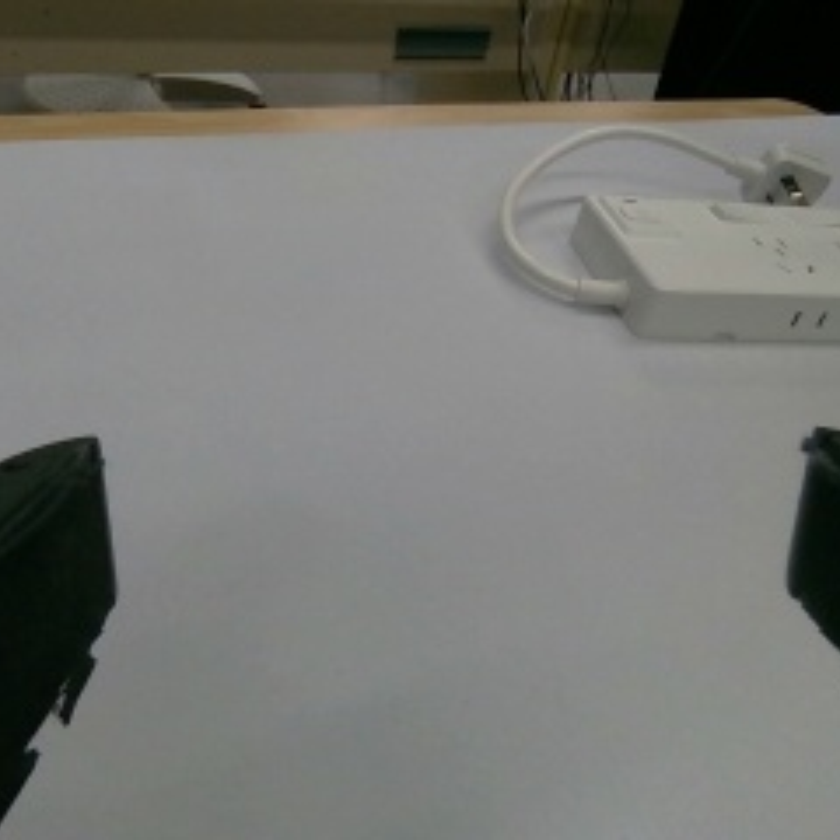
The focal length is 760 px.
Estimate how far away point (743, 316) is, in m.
0.32
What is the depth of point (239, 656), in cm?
18.6
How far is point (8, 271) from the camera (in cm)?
30.2
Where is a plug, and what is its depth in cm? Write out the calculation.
Location: (789, 176)
Edges: (755, 171), (828, 180)
Size in the image = √((828 − 755)² + (180 − 171)²) = 74 px
Real size ≈ 4.0 cm
Distance from the camera = focal length × real size ÷ size in the image = 760 × 4.0 ÷ 74 = 41.1 cm
